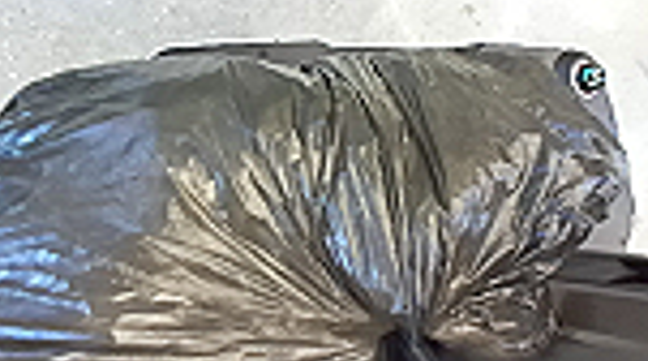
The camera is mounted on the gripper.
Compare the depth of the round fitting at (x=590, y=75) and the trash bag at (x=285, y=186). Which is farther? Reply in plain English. Of the round fitting at (x=590, y=75) and the trash bag at (x=285, y=186), the one sitting further away is the round fitting.
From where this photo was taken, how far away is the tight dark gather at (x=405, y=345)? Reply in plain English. The picture puts the tight dark gather at (x=405, y=345) at a depth of 11.0 centimetres.
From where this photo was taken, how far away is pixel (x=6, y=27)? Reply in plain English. Along the camera's viewing axis, pixel (x=6, y=27) is 61.1 centimetres out.
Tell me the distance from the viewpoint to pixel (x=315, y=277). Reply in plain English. From where the picture was taken, pixel (x=315, y=277) is about 12.3 centimetres away.
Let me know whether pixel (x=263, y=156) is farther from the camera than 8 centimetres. Yes.
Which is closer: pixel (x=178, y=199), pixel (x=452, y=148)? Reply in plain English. From the camera's viewpoint, the closer of pixel (x=178, y=199) and pixel (x=452, y=148) is pixel (x=178, y=199).
